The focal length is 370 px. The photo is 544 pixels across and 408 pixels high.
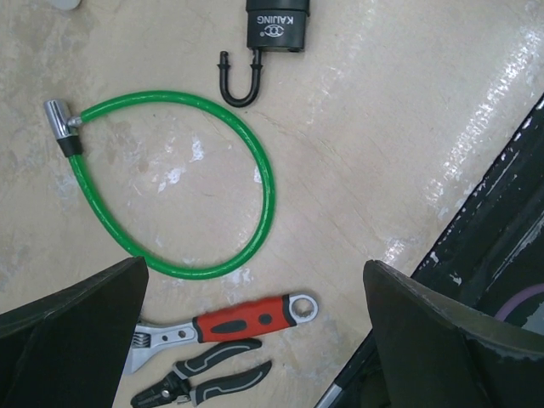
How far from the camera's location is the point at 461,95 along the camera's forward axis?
330 mm

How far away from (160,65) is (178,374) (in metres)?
0.329

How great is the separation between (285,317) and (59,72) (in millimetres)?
347

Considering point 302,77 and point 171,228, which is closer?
point 302,77

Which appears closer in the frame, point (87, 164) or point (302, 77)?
point (302, 77)

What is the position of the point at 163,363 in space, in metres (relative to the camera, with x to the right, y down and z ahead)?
(-0.123, 0.181, 0.412)

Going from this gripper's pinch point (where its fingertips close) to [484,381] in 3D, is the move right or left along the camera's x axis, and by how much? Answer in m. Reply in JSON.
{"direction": "right", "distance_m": 0.046}

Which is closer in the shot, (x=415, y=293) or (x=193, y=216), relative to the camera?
(x=415, y=293)

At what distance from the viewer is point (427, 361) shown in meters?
0.089

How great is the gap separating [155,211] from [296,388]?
0.245 m

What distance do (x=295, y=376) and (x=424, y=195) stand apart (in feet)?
0.768

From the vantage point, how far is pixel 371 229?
1.176 feet

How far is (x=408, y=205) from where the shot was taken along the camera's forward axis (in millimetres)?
350

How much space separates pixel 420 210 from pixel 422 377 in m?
0.280

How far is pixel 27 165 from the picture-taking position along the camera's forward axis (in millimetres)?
404

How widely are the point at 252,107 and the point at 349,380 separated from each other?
0.298 meters

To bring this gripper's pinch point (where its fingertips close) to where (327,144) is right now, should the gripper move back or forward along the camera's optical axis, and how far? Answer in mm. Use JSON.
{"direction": "forward", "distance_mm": 205}

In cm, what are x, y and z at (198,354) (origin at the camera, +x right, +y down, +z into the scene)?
(-8.2, 16.8, 40.4)

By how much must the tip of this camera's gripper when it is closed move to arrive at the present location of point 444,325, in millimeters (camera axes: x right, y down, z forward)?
(47, 2, -66)

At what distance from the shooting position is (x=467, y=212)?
340 mm

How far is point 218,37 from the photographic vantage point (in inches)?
13.95

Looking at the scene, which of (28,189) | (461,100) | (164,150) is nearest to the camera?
(461,100)

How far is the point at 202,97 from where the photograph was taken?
1.196 ft

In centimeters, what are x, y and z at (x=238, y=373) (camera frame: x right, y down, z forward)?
(-3.7, 18.7, 40.0)

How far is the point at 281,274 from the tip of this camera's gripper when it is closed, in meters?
0.235

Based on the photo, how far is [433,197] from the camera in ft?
1.134

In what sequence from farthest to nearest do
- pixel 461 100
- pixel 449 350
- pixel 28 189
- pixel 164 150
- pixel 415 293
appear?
1. pixel 28 189
2. pixel 164 150
3. pixel 461 100
4. pixel 415 293
5. pixel 449 350
